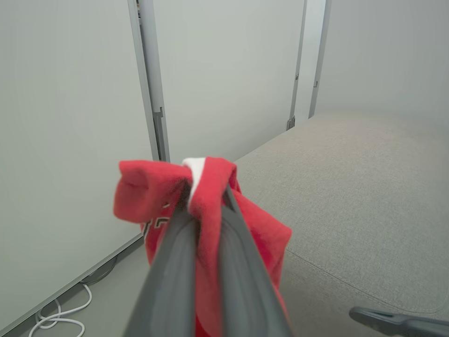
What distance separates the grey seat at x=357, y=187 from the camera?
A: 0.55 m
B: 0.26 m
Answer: A
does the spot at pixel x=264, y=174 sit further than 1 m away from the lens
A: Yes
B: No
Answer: B
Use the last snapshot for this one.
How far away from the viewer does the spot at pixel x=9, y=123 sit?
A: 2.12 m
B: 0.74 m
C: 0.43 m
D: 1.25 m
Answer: C
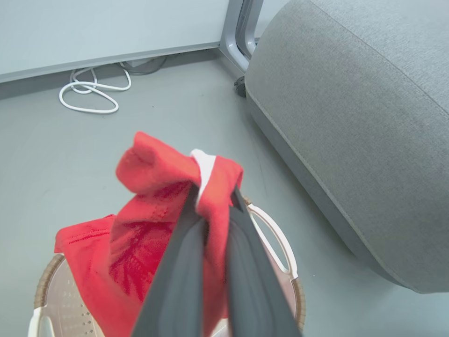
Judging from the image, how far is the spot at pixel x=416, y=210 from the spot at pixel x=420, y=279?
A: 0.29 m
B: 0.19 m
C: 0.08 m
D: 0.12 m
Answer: D
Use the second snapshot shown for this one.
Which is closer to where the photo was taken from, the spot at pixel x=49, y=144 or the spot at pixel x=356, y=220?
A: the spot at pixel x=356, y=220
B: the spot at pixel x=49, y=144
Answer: A
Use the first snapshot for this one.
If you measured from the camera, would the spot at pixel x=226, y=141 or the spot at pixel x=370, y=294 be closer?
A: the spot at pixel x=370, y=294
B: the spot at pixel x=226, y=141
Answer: A
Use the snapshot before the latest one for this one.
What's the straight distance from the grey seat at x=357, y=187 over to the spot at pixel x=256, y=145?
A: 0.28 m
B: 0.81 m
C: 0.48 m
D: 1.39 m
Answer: B
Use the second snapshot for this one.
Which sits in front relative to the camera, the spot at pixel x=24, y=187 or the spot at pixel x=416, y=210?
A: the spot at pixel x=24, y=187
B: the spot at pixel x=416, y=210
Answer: B
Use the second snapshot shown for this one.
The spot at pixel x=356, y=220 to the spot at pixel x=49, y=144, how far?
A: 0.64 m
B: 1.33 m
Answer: A
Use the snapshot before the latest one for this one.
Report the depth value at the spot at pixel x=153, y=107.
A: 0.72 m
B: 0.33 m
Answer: A
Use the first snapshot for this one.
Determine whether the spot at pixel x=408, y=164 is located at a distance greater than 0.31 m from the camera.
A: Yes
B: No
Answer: A
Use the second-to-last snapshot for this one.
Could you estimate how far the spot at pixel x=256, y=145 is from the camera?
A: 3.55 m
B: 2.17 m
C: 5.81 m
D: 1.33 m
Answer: D
